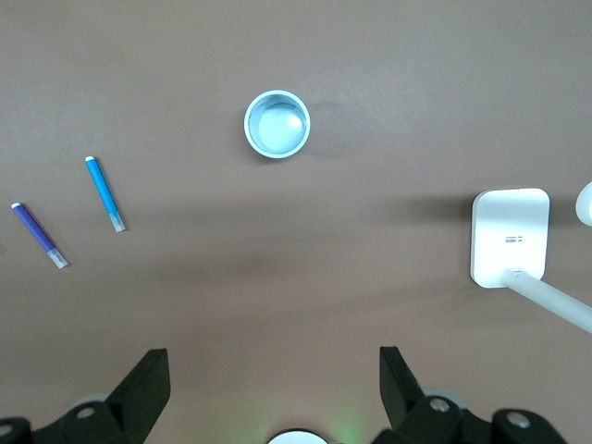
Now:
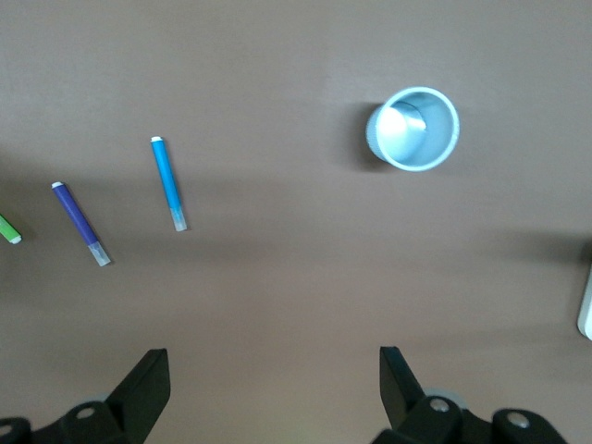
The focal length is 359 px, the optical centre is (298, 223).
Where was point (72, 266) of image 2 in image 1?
[38, 272]
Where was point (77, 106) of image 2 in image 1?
[24, 140]
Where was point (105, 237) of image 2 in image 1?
[61, 243]
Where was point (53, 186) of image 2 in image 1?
[12, 206]
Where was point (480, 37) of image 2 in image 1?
[336, 42]
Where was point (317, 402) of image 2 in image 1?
[259, 368]
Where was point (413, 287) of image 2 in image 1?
[322, 257]
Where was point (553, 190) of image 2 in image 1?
[424, 160]
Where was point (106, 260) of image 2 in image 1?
[64, 263]
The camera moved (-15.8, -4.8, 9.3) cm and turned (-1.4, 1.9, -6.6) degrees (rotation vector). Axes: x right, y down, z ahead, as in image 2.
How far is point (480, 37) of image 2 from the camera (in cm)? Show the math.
Match in image 1: (336, 42)
Lens distortion: small
Without the rotation = (336, 42) rotated by (1.4, -1.9, 6.6) degrees = (346, 37)
Parallax in x = 346 − 480 = -134 px
Pixels from centre = 346 − 298 = 48 px
Depth = (focal length × move right − pixels from centre × move ahead) / parallax = (359 × (-15.8) − 48 × 9.3) / (-134) = (-5672.2 − 446.4) / (-134) = -6118.6 / (-134) = 45.7 cm
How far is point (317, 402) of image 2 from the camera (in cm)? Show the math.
Match in image 1: (259, 368)
Lens distortion: small
Without the rotation = (259, 368) rotated by (1.4, -1.9, 6.6) degrees = (231, 353)
Parallax in x = 231 − 317 = -86 px
Pixels from centre = 231 − 298 = -67 px
Depth = (focal length × move right − pixels from centre × move ahead) / parallax = (359 × (-15.8) − (-67) × 9.3) / (-86) = (-5672.2 − (-623.1)) / (-86) = -5049.1 / (-86) = 58.7 cm
